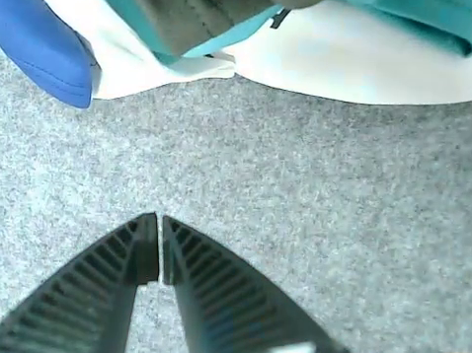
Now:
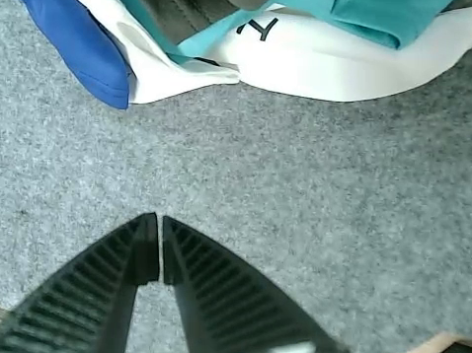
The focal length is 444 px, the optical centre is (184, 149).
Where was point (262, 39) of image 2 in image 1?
[273, 27]
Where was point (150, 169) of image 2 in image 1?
[120, 178]
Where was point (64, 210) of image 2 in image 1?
[12, 227]
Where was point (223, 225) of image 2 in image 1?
hidden
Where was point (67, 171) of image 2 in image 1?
[12, 180]
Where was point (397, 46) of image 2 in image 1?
[467, 52]
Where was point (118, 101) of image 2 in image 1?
[77, 99]
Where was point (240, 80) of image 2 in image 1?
[235, 72]
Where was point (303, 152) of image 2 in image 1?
[309, 159]
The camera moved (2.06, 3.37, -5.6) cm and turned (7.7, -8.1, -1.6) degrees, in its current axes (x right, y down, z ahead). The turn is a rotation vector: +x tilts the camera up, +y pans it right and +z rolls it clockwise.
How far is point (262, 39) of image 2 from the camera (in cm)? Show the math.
Match in image 1: (273, 27)
Lens distortion: small
Without the rotation = (273, 27) rotated by (-7.7, 8.1, 1.6) degrees = (340, 89)
Disparity in x = 340 − 262 = 78 px
Pixels from centre = 340 − 184 = 156 px
Depth = (focal length × move right − pixels from centre × move ahead) ÷ disparity = (444 × 2.06 − 156 × (-5.6)) ÷ 78 = (914.64 − (-873.6)) ÷ 78 = 1788.24 ÷ 78 = 22.9 cm
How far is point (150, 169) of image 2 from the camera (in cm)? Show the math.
Match in image 1: (120, 178)
Lens distortion: small
Without the rotation = (120, 178) rotated by (-7.7, 8.1, 1.6) degrees = (181, 237)
Disparity in y = 237 − 169 = 68 px
Pixels from centre = 237 − 149 = 88 px
Depth = (focal length × move down − pixels from centre × move ahead) ÷ disparity = (444 × 3.37 − 88 × (-5.6)) ÷ 68 = (1496.28 − (-492.8)) ÷ 68 = 1989.08 ÷ 68 = 29.3 cm
